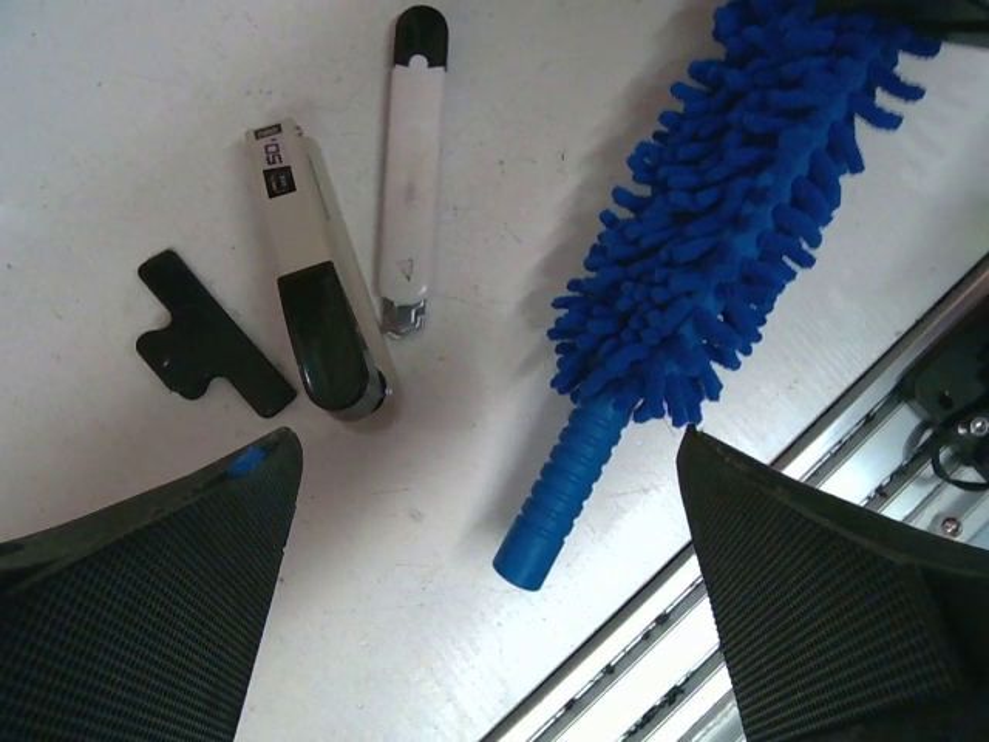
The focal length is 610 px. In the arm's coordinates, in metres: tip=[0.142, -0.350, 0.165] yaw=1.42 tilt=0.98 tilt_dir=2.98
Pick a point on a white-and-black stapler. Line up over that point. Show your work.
White-and-black stapler: at (317, 296)
Where the gripper would land: (486, 437)
Gap right in the image ≈ -0.071 m
Gap up in the image ≈ 0.060 m
Image right, in the arm's axes = (cos(yaw), sin(yaw)) = (cos(1.42), sin(1.42)) = (0.150, 0.989)
Image up, in the arm's axes = (-sin(yaw), cos(yaw)) = (-0.989, 0.150)
Move = gap right × image right + gap up × image up = -0.071 × (0.150, 0.989) + 0.060 × (-0.989, 0.150) = (-0.070, -0.061) m
Goal = tip + move = (0.142, -0.350) + (-0.070, -0.061) = (0.072, -0.411) m
Length of the move = √((-0.070)² + (-0.061)²) = 0.093 m
Already lined up (within 0.02 m)? 0.093 ≥ 0.02, so no
